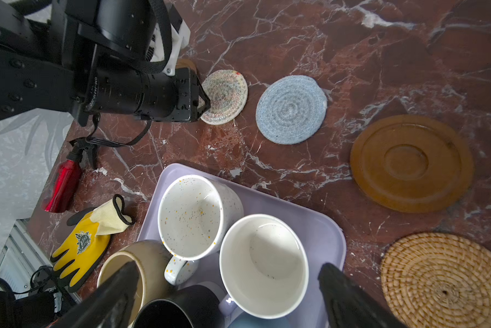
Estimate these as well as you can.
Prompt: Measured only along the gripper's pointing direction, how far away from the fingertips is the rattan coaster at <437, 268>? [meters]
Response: 0.06 m

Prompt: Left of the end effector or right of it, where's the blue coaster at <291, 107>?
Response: right

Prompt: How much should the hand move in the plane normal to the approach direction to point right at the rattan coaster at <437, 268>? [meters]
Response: 0.22 m right, then 0.09 m down

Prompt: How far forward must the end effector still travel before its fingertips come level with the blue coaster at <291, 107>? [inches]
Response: 9 in

